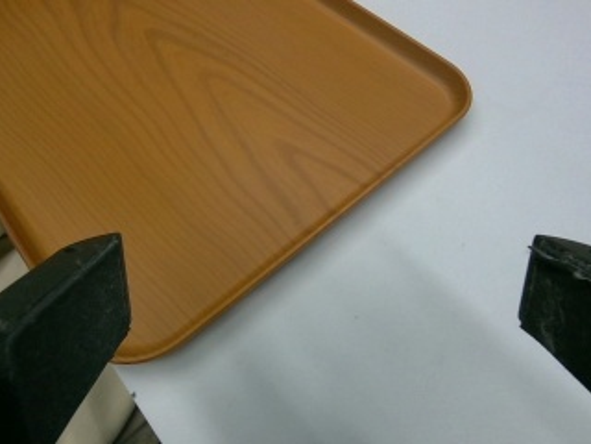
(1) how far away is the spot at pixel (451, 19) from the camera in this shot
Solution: 0.307 m
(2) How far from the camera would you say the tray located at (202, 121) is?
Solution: 0.244 m
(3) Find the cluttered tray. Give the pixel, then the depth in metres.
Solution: The camera can't see the cluttered tray from here.
